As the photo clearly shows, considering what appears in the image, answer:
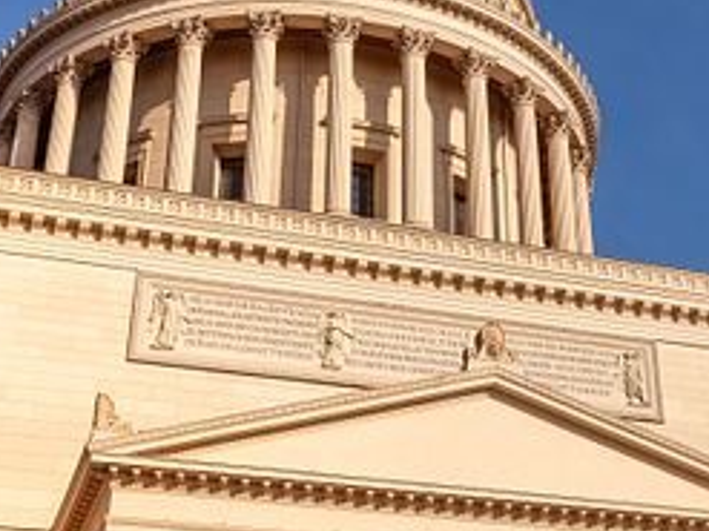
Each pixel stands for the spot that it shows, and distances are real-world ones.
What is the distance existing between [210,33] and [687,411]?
21100mm

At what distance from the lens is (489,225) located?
40851 millimetres

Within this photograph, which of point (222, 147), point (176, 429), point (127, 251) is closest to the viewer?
point (176, 429)

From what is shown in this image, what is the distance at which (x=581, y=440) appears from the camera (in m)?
24.0

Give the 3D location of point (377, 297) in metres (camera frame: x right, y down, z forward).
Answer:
(0.52, 0.68, 28.77)

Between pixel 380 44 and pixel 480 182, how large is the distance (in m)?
6.08

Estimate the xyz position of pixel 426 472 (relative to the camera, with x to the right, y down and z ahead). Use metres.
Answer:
(1.23, 3.51, 22.69)

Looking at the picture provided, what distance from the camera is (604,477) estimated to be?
2355cm

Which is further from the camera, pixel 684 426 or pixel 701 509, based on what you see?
pixel 684 426

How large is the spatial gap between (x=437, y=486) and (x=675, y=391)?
30.9ft

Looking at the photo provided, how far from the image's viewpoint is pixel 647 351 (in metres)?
29.9

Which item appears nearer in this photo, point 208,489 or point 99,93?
point 208,489

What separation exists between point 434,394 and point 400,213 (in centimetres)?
1671

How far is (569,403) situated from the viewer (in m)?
24.1

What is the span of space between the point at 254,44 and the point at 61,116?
637cm

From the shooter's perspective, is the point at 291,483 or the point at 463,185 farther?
the point at 463,185

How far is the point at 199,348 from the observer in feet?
88.9

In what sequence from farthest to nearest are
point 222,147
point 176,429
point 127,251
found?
point 222,147 → point 127,251 → point 176,429

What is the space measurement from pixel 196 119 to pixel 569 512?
893 inches

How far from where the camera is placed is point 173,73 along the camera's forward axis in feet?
144

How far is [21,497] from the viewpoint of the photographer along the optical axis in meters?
24.5

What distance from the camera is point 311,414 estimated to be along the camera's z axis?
73.4 ft

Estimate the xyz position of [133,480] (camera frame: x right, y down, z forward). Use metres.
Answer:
(-3.38, 3.32, 20.99)
